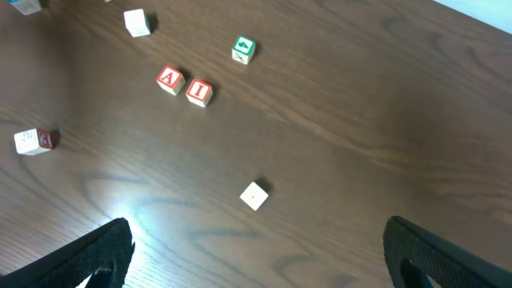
Need the left-right offset of the white block at x=136, y=20 wrt the fingertips. In inches, please.
Answer: left by 7.6 inches
Find how much the white block at x=136, y=20 is above or below the end effector axis, per the wrist camera. In inches, please.
Answer: up by 3.1 inches
